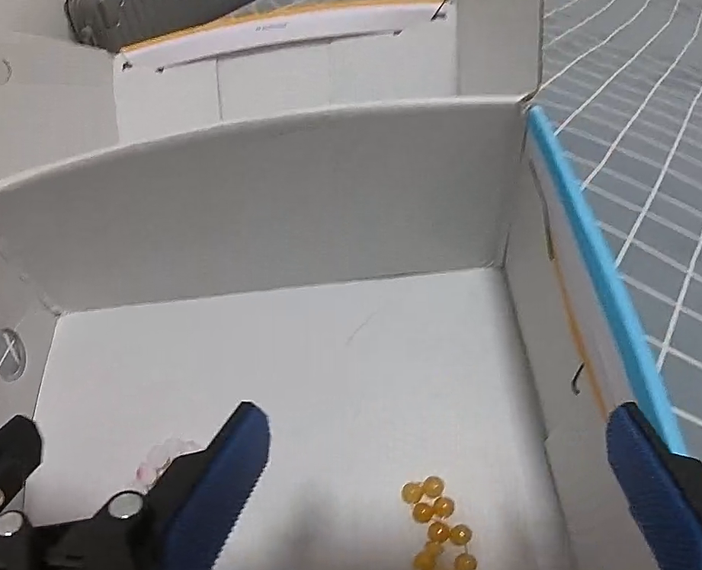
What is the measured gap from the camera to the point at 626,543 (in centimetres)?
12.1

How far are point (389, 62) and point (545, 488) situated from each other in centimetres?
36.1

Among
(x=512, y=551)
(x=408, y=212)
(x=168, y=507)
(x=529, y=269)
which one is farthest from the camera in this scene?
(x=408, y=212)

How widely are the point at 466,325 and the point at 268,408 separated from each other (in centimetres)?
11.8

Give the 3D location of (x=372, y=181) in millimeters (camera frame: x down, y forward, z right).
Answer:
(-50, 225, 10)

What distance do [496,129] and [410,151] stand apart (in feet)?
0.135

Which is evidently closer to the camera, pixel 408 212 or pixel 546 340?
pixel 546 340

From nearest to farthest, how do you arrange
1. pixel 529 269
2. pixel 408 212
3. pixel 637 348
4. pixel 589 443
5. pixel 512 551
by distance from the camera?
1. pixel 637 348
2. pixel 589 443
3. pixel 512 551
4. pixel 529 269
5. pixel 408 212

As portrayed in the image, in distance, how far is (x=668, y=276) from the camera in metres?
0.256

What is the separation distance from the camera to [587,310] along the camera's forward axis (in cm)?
14.2

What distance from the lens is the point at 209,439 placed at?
0.785 feet

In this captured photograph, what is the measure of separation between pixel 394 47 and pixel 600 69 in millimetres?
255

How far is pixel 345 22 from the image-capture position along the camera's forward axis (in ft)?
1.245

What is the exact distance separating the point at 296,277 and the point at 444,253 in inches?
3.51

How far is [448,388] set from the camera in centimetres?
23.6

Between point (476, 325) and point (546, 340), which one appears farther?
point (476, 325)

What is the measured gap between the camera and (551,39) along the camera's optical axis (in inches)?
19.77

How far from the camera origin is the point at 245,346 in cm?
27.1

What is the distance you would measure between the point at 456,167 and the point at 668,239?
0.184m

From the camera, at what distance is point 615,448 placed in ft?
0.300

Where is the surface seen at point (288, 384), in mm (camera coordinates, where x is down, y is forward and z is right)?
(54, 252, -35)

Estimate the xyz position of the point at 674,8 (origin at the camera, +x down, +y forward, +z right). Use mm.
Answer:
(-484, 553, 522)
